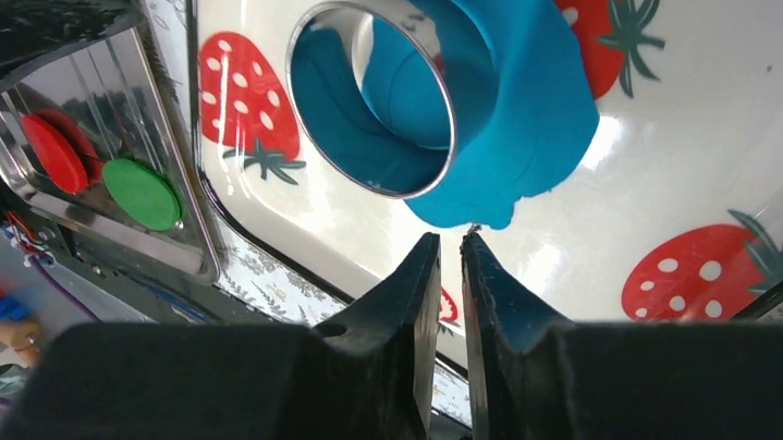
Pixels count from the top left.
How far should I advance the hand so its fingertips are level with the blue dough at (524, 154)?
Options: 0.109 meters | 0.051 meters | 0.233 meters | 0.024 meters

0.051 meters

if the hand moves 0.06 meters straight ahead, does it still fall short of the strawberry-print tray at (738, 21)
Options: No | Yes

No

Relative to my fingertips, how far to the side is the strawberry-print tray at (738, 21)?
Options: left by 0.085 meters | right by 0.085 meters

right by 0.085 meters

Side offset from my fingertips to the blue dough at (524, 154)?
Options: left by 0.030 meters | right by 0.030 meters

right by 0.030 meters

